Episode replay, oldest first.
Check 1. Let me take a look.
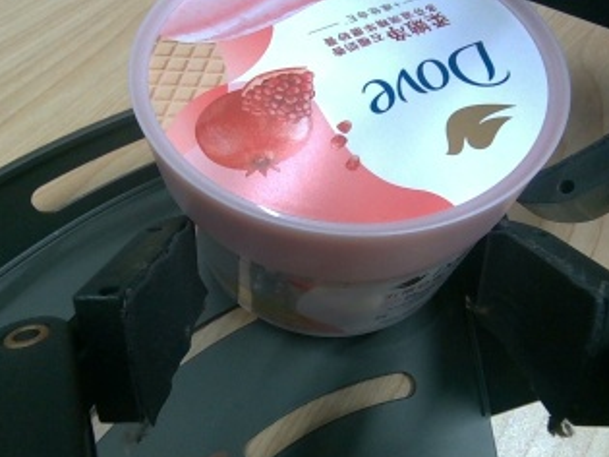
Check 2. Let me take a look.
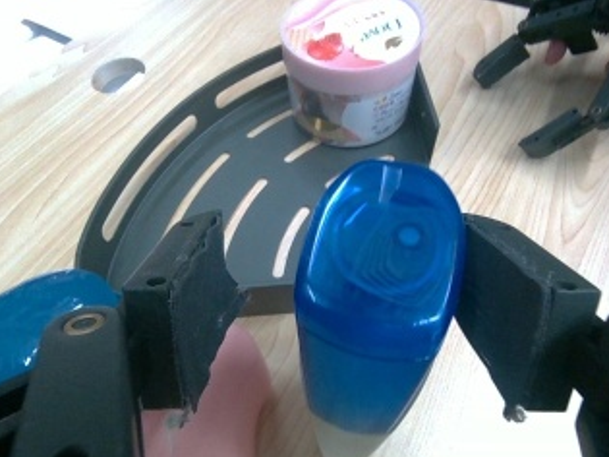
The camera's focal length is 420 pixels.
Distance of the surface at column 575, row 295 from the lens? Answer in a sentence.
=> The distance from the camera to the surface at column 575, row 295 is 2.7 inches.
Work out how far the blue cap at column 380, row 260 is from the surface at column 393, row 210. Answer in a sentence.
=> Between the blue cap at column 380, row 260 and the surface at column 393, row 210, the distance is 0.5 inches.
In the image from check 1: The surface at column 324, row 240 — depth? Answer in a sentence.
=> The scene depth at the surface at column 324, row 240 is 2.6 inches.
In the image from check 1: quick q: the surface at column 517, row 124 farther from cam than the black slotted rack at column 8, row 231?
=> Nope
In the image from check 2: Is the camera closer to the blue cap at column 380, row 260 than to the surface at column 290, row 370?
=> Yep
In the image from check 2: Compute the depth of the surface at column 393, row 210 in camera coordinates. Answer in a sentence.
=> The camera is separated from the surface at column 393, row 210 by 3.5 inches.
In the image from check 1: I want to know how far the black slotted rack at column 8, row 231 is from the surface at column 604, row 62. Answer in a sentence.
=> The distance from the black slotted rack at column 8, row 231 to the surface at column 604, row 62 is 11.2 inches.
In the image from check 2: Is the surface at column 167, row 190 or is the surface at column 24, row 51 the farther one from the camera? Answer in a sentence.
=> From the camera's viewpoint, the farther of the surface at column 167, row 190 and the surface at column 24, row 51 is the surface at column 24, row 51.
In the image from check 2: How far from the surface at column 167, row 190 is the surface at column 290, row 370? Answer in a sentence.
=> The surface at column 290, row 370 and the surface at column 167, row 190 sit about 6.2 inches from each other.
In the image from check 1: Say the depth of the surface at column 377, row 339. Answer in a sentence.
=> The estimated depth of the surface at column 377, row 339 from the camera is 5.6 inches.
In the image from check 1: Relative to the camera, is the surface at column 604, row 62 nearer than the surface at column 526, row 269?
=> Nope
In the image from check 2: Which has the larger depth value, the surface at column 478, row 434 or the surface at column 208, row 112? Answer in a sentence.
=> From the camera's viewpoint, the farther of the surface at column 478, row 434 and the surface at column 208, row 112 is the surface at column 208, row 112.
